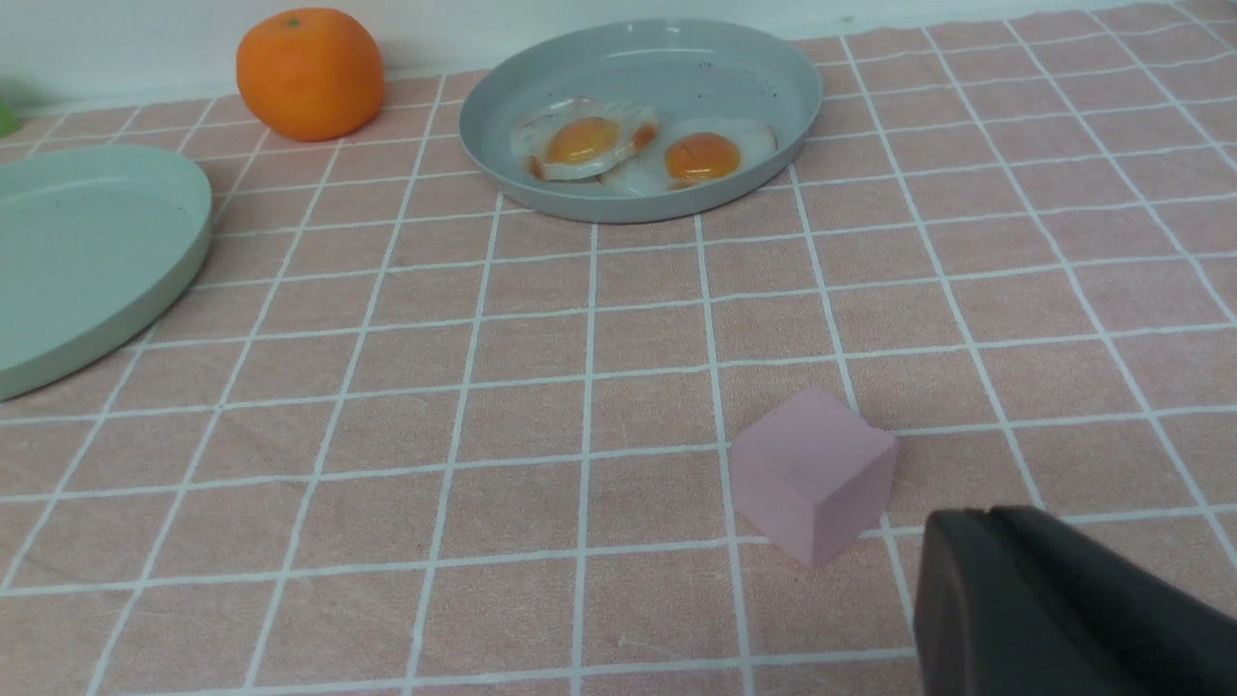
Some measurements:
After a quarter turn to the right, which edge would the pink cube at 814,457 be closer to, the bottom or top?
=> bottom
To get the green plate at 104,206 more centred, should the arm rotate the camera a bit right?
=> no
If the image were rotated 180 degrees in its own plane, which side of the pink cube at 814,457 would the egg at 577,136 be on, left or right?
=> right
Considering only the pink cube at 814,457 and the egg at 577,136, is the pink cube at 814,457 in the background or the foreground?
=> the foreground
Of the statements the pink cube at 814,457 is nearer or the egg at 577,136 is nearer, regarding closeness to the lens, which one is an error?
=> the egg is nearer
